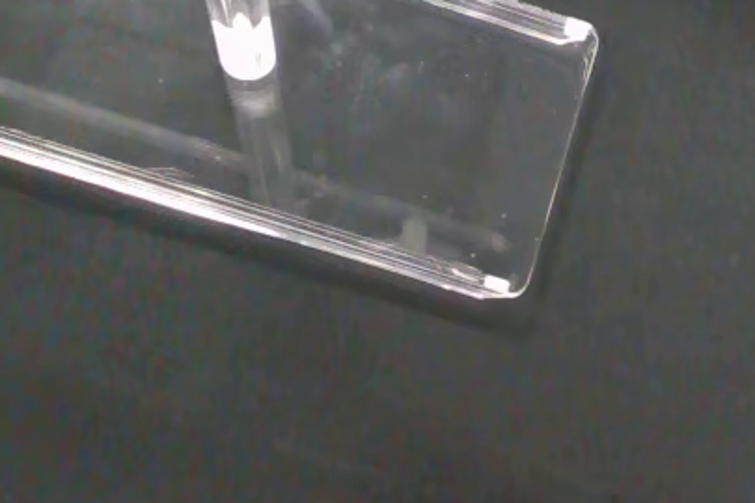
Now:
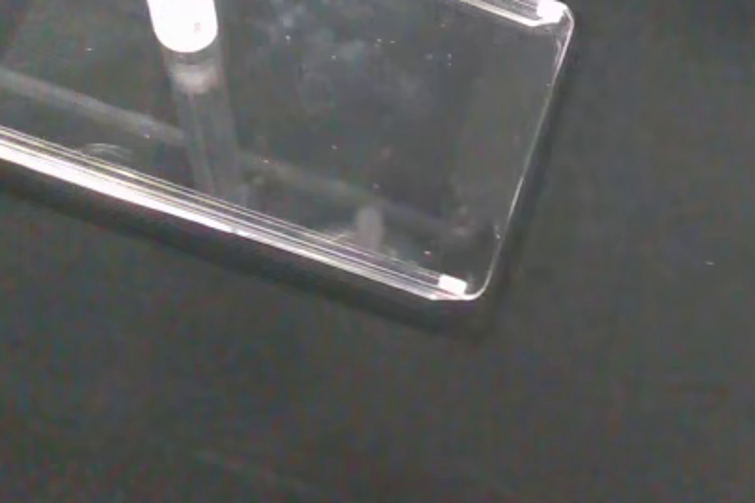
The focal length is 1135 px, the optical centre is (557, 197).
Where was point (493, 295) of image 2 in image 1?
[534, 292]
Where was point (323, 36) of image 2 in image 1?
[370, 61]
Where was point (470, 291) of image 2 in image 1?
[513, 289]
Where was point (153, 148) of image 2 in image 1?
[219, 169]
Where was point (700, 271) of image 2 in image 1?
[724, 265]
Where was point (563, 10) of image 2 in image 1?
[589, 29]
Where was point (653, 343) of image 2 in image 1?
[683, 333]
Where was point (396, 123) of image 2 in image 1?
[439, 139]
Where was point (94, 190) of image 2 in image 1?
[171, 208]
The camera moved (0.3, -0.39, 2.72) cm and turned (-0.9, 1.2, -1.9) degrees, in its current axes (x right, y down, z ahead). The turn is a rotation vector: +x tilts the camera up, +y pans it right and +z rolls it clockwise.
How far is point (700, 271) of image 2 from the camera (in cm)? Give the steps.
Match in image 1: (724, 265)
Lens distortion: small
With the camera's turn undone = (724, 265) rotated by (0.9, -1.2, 1.9) degrees = (698, 252)
Parallax in y = 252 − 271 = -19 px
Pixels from centre = 252 − 197 = 55 px
Depth = (focal length × move down − pixels from centre × move ahead) / parallax = (1135 × (-0.39) − 55 × 2.72) / (-19) = (-442.65 − 149.6) / (-19) = -592.25 / (-19) = 31.2 cm
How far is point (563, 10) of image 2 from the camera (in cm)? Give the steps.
Match in image 1: (589, 29)
Lens distortion: small
With the camera's turn undone = (589, 29) rotated by (0.9, -1.2, 1.9) degrees = (571, 12)
Parallax in x = 571 − 563 = 8 px, too small to triangulate
Depth by eye ≈ 34.1 cm
